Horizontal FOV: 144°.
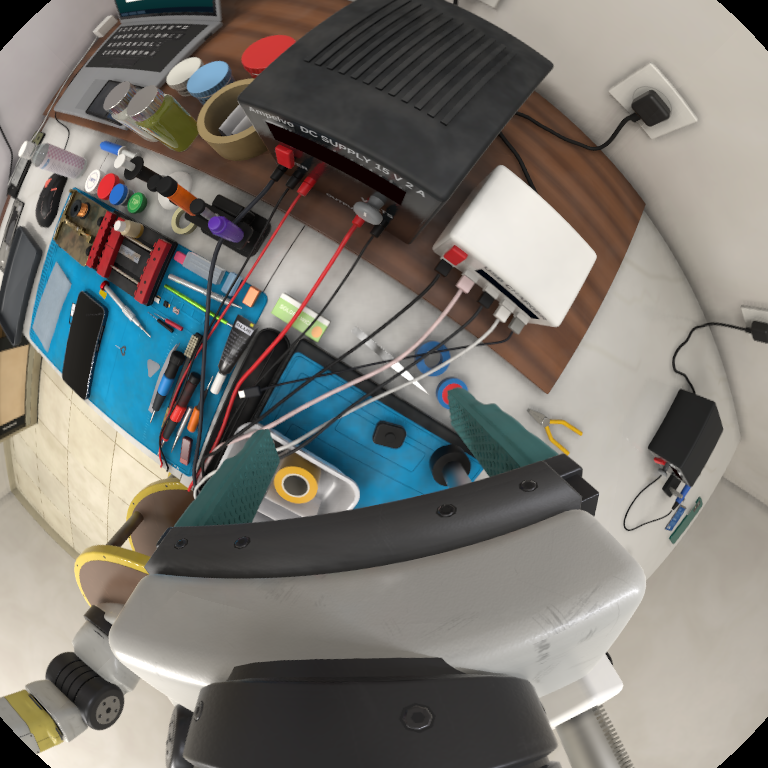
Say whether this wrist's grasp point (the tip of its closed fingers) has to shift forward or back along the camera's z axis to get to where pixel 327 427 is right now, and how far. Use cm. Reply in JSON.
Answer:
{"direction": "forward", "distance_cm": 12.9}

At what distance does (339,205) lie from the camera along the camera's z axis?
28.7cm

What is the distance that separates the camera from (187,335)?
0.32m

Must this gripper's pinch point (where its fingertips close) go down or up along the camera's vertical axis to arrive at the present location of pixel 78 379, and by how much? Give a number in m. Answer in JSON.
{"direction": "up", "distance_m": 0.034}

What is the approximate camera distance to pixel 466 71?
131 millimetres

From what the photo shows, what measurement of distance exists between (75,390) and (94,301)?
151 mm

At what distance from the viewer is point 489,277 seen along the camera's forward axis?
26.6 cm

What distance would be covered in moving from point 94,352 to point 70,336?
69mm

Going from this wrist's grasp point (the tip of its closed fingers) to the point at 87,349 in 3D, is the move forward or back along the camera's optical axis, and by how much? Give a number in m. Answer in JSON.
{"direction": "forward", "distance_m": 0.113}

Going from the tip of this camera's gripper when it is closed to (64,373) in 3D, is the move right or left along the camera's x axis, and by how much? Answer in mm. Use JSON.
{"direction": "left", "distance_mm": 498}

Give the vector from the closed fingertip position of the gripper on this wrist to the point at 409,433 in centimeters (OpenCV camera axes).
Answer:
(4.4, 3.1, 16.9)

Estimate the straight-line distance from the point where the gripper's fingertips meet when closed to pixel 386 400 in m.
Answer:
0.16

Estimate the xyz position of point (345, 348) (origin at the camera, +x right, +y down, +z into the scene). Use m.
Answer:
(-0.043, -0.040, 0.341)

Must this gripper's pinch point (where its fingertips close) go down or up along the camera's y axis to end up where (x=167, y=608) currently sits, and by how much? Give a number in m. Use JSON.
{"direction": "down", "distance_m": 0.020}

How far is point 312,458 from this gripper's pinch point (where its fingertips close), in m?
0.15

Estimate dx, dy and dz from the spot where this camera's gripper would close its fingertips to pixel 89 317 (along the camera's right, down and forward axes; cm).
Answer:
(-40.6, -12.2, 10.3)

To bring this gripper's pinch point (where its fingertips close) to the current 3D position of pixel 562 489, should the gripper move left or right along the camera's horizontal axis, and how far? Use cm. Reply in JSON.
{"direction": "right", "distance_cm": 5.6}

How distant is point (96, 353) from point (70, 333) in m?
0.07

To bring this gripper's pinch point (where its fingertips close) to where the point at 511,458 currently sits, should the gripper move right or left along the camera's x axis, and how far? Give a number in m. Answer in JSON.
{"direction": "right", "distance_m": 0.058}

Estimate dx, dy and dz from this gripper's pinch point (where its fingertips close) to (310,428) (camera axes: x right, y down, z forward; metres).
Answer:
(-0.070, 0.024, 0.159)
